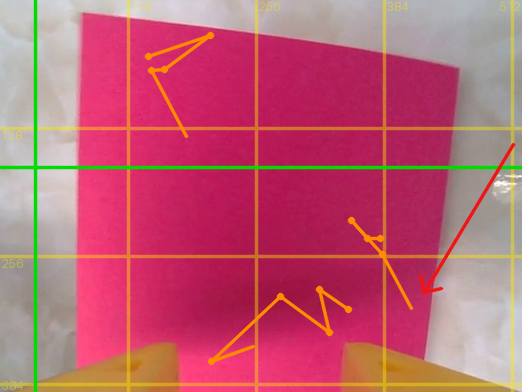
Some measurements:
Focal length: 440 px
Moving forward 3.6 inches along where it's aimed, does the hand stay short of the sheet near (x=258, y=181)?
No
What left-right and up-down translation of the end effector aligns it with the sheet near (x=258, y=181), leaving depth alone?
0.0 inches to the left; 0.9 inches up
